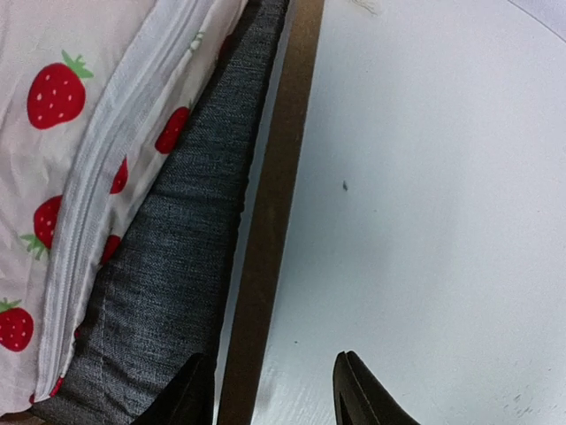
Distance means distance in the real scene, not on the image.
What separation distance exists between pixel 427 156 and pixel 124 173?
0.194 meters

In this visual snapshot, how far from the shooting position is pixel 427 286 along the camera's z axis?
0.183 metres

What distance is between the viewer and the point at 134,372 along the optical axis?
155mm

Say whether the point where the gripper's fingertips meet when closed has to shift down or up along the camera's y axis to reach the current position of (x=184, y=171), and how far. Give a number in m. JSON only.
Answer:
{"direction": "up", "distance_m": 0.076}

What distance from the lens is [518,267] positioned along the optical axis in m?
0.185

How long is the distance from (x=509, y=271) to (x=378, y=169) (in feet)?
0.443

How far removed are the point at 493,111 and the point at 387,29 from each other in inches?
4.41

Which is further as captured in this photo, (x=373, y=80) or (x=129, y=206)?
(x=373, y=80)

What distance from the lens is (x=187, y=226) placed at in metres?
0.163

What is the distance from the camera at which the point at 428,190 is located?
19.1 centimetres

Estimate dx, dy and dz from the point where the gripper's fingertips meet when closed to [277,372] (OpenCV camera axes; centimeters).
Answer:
(0.1, 4.9, 8.2)

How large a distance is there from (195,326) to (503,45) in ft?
1.185

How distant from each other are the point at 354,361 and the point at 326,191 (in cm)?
12.2

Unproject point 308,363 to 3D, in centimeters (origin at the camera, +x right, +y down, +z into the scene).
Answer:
(2.0, 9.5, 17.6)

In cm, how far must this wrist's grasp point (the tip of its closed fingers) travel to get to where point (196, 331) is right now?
8.2

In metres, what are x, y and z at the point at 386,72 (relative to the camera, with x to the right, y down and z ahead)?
(0.083, -0.107, 0.203)

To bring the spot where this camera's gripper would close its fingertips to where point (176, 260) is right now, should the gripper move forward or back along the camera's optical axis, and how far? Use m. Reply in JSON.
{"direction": "forward", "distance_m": 0.069}

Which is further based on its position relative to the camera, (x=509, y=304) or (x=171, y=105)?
(x=509, y=304)

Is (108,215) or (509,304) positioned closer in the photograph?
(108,215)

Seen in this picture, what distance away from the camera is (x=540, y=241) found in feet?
0.615

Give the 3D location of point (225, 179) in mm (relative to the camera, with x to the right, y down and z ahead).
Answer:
(-29, -19, 167)

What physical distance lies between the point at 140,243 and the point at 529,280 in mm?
285

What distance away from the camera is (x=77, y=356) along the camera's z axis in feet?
0.497

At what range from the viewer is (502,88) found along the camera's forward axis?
205 millimetres

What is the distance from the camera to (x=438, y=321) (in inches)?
7.08
